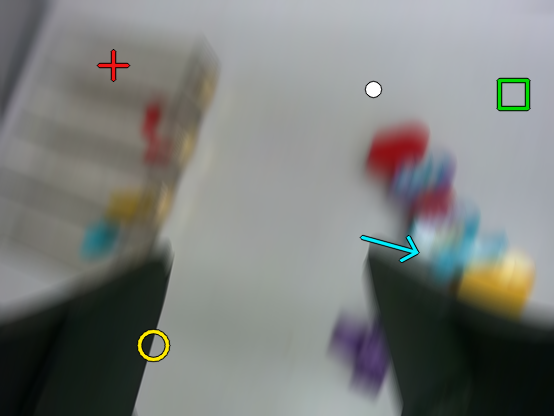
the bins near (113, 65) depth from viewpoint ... 508 mm
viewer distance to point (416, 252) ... 388 mm
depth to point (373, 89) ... 429 mm
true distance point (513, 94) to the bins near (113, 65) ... 541 mm
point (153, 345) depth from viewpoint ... 427 mm
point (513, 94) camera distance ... 397 mm
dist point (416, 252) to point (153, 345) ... 339 mm
